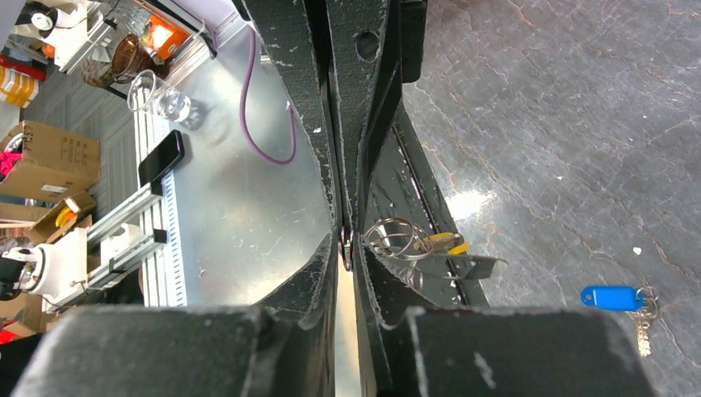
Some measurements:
### quick q: the surface at (262, 296) under 100 cm from the cam? Write 1 for yes and 0 for no.
1

### quick q: the surface at (689, 239) under 51 cm from the cam? Write 1 for yes and 0 for no.
1

### quick q: the surface at (28, 165) under 100 cm from the cam? Write 1 for yes and 0 for no.
0

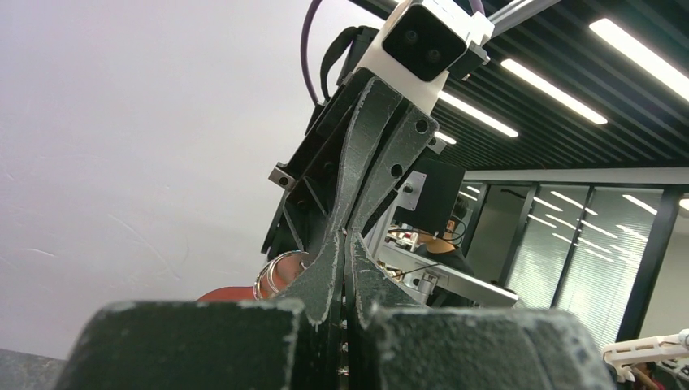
### quick q: the surface at (576, 30) under 150 cm from the cam? Write 1 for yes and 0 for no.
0

### quick q: the surface at (623, 75) under 100 cm from the cam? Write 1 for yes and 0 for no.
0

### quick q: the surface at (660, 156) under 200 cm from the cam? Write 1 for yes and 0 for no.
0

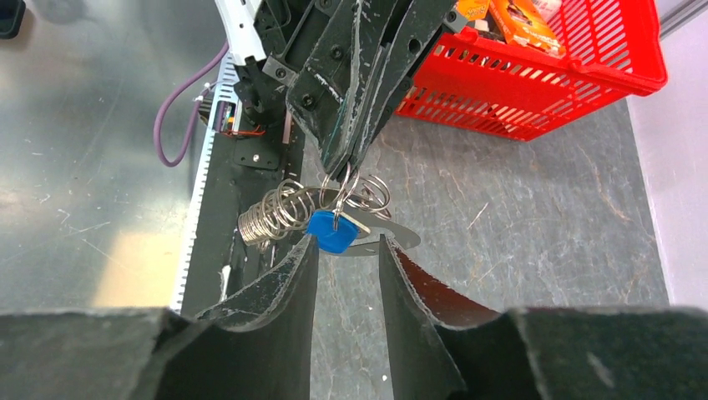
### quick q: the surface at (432, 129) under 30 cm from the cam? Write 1 for yes and 0 for no.
0

### quick q: the surface at (249, 297) under 4 cm from the cam? Write 1 for yes and 0 for no.
0

### quick q: the surface at (577, 262) under 100 cm from the cam? Write 1 for yes and 0 for no.
1

